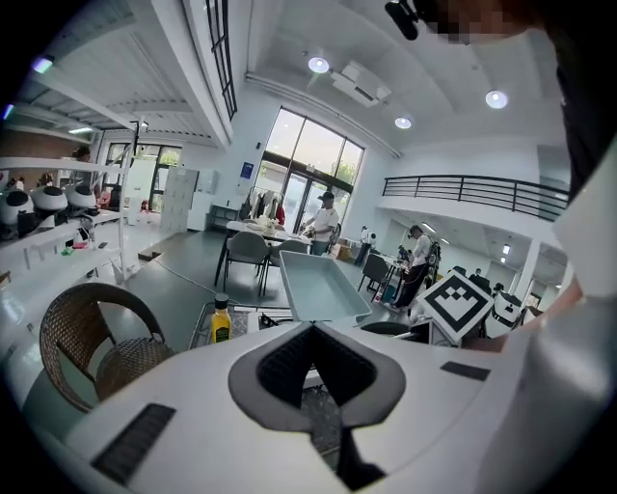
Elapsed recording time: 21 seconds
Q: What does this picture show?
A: It is a wide-angle view from a gripper inside a bright, high-ceilinged room with tables, chairs and several people.
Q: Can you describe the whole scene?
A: A gripper with dark jaws is in the foreground, with a pale tray and a yellow bottle just beyond it. Behind them is a large white room with chairs, a table and people standing around, lit by tall windows and ceiling lights. A balcony with a dark railing runs along the right side.
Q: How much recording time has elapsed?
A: 21 seconds
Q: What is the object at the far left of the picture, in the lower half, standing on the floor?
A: It is a brown woven chair with a rounded back.
Q: Which is further into the scene, the point @ (323, 288) or point (321, 242)?
A: Probably point (321, 242).
